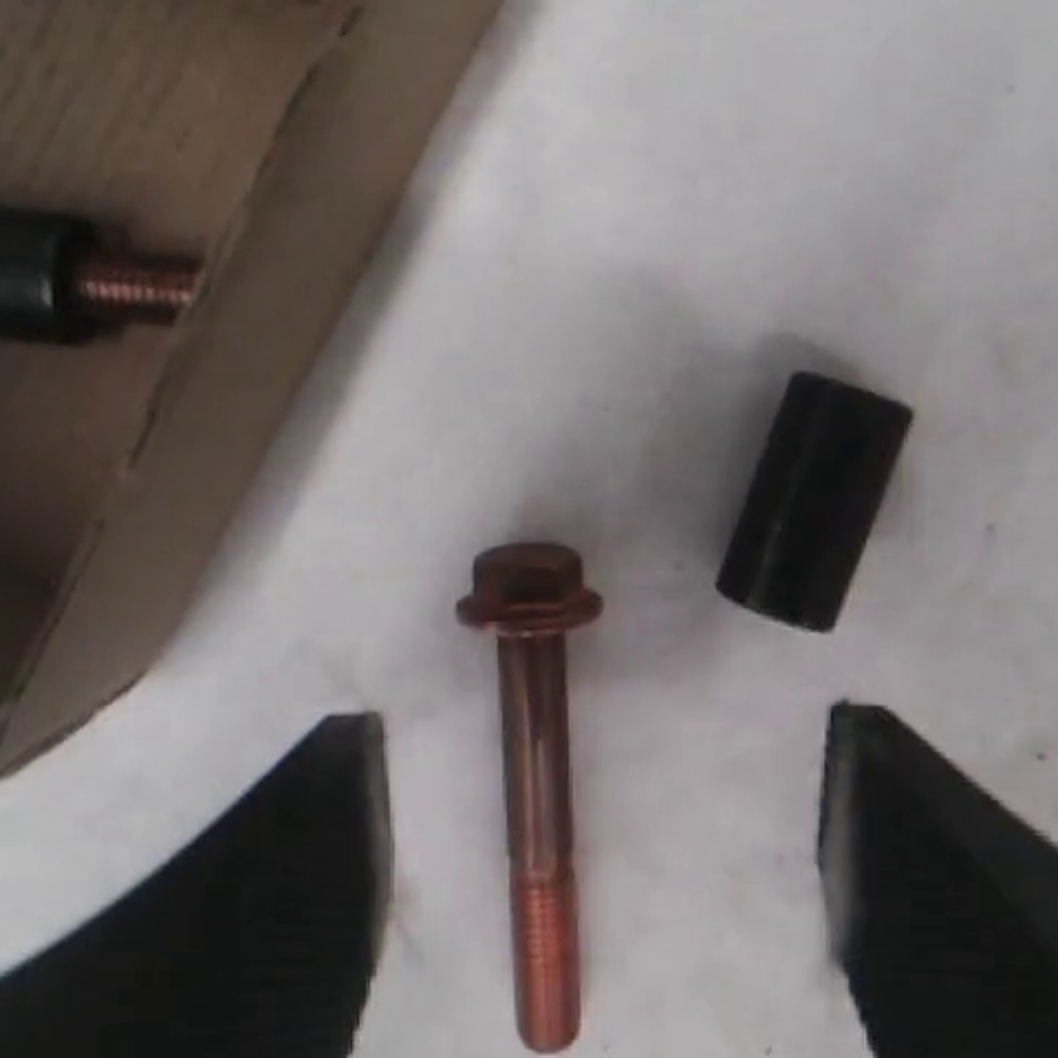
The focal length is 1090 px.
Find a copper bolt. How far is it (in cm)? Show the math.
Pixel: (534, 794)
Endpoints: (512, 956), (532, 542)
Apparent span = sqrt((532 - 512)^2 + (956 - 542)^2) = 414 px
True span ≈ 6.0 cm
Distance from the camera = focal length * true span / apparent span = 1090 * 6.0 / 414 = 15.8 cm
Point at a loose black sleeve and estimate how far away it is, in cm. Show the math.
Pixel: (814, 501)
Endpoints: (769, 616), (855, 387)
Apparent span = sqrt((855 - 769)^2 + (616 - 387)^2) = 245 px
True span ≈ 3.2 cm
Distance from the camera = focal length * true span / apparent span = 1090 * 3.2 / 245 = 14.2 cm
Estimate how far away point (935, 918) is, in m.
0.086
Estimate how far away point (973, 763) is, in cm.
15.7
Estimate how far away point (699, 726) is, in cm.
15.5
